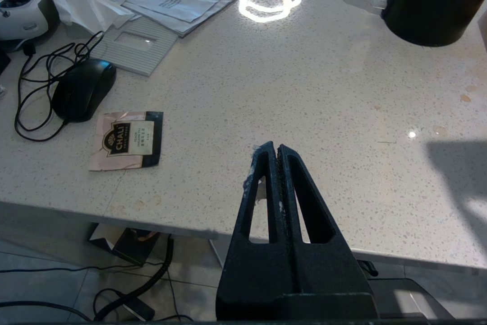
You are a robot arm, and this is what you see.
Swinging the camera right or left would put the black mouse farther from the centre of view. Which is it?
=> right
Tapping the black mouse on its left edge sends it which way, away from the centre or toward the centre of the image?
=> toward the centre
